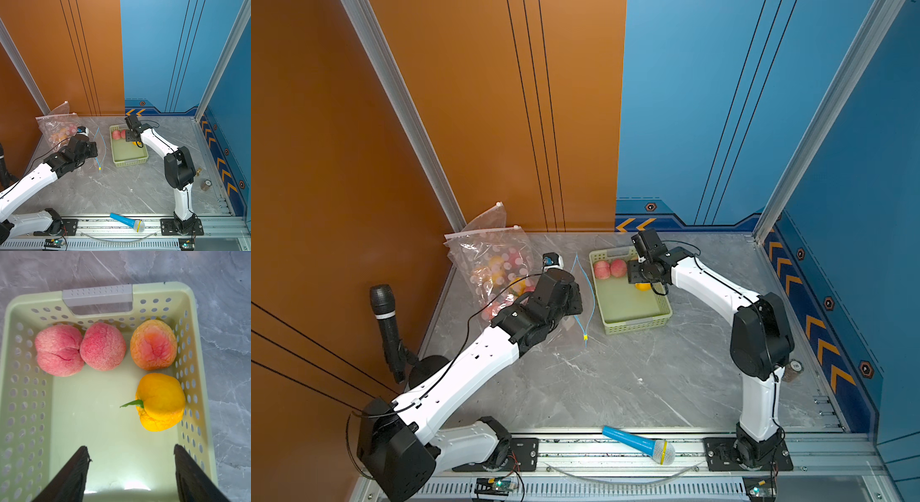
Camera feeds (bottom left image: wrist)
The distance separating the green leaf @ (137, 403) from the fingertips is 6.9 centimeters.
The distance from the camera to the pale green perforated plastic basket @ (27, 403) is 17.8 centimeters.
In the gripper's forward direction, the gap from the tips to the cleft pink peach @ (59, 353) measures 10.3 centimeters.
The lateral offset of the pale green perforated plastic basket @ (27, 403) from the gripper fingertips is 13.2 centimeters left.
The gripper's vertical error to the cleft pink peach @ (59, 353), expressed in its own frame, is 3.1 centimeters up.
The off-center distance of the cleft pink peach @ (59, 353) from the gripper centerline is 9.0 centimeters left.
